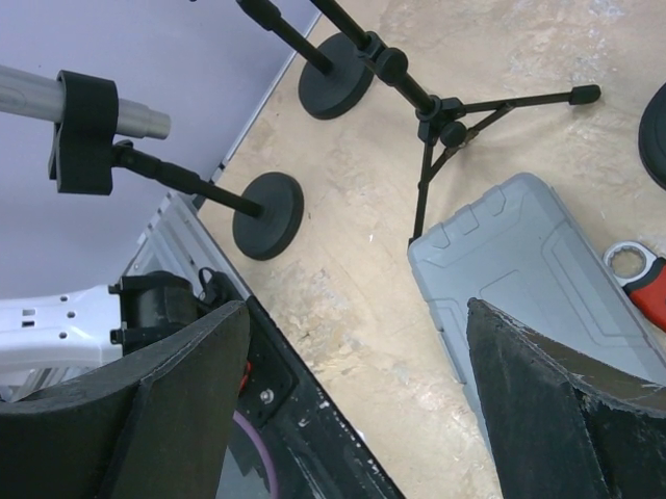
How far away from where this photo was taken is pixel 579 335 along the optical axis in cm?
26.7

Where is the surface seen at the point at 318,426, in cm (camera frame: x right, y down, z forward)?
(-1.3, 16.9, 42.7)

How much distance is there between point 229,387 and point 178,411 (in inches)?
1.21

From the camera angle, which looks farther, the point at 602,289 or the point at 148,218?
the point at 148,218

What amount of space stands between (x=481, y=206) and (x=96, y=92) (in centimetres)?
32.1

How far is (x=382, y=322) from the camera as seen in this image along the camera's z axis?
1.367 ft

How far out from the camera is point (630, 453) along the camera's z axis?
0.056 meters

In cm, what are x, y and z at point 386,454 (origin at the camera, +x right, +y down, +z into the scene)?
(4.6, 17.5, 38.0)

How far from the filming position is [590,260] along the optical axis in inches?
11.01

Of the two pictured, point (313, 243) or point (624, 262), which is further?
point (313, 243)

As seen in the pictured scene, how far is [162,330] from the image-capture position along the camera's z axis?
40.5 cm

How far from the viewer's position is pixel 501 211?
321 mm

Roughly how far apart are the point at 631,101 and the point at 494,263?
16.5cm

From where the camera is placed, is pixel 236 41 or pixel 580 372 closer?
pixel 580 372

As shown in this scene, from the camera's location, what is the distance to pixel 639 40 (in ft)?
1.099

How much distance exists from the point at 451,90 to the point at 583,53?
119 mm

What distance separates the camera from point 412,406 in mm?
376

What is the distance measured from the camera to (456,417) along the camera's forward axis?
35.0 centimetres

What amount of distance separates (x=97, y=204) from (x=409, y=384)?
1.698 ft

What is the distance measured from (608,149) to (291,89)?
0.400 metres

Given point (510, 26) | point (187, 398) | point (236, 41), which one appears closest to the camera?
point (187, 398)

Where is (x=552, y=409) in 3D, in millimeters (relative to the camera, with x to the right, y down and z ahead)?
(40, 29, 79)

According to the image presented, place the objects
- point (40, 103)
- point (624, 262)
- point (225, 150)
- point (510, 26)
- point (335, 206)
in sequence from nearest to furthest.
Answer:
point (624, 262) → point (40, 103) → point (510, 26) → point (335, 206) → point (225, 150)
